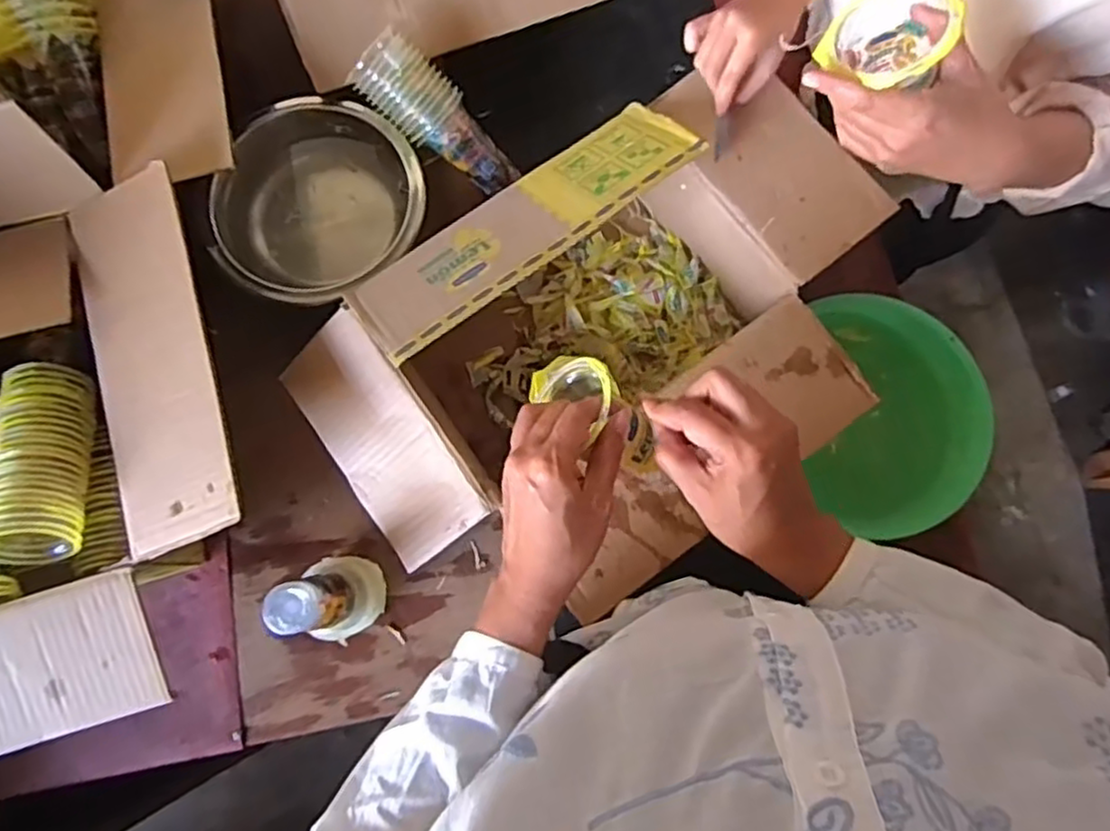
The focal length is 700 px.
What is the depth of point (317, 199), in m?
0.721
